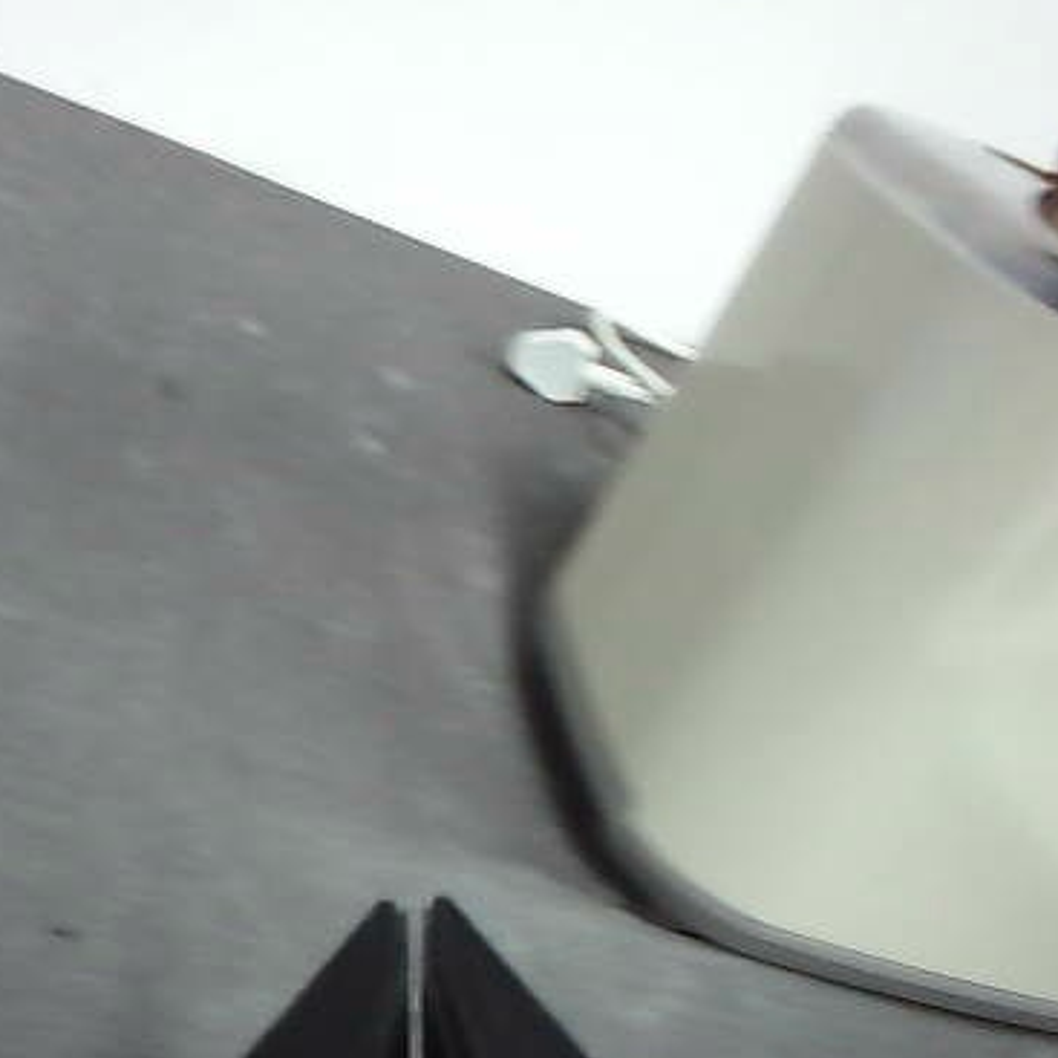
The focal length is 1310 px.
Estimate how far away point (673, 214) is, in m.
0.759
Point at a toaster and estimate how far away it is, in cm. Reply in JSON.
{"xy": [972, 678], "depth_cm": 27.6}
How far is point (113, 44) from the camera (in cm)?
67.0
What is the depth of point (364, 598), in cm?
41.0
